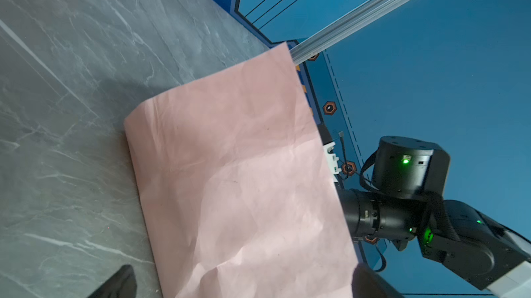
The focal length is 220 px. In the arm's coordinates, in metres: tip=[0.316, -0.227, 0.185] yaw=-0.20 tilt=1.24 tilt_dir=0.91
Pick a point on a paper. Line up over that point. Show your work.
Paper: at (254, 254)
Going straight down, the gripper lands at: (75, 289)
Error right in the image: about 0.079 m
Error up in the image: about 0.022 m
Image right, in the arm's axes = (cos(yaw), sin(yaw)) = (cos(-0.20), sin(-0.20)) = (0.980, -0.199)
Image up, in the arm's axes = (-sin(yaw), cos(yaw)) = (0.199, 0.980)
Move = error right * image right + error up * image up = 0.079 * (0.980, -0.199) + 0.022 * (0.199, 0.980) = (0.082, 0.006) m
Target = tip + move = (0.316, -0.227) + (0.082, 0.006) = (0.398, -0.221) m
Distance to move = sqrt(0.082^2 + 0.006^2) = 0.082 m
Lined up before moving (within 0.02 m)? 0.082 >= 0.02, so no
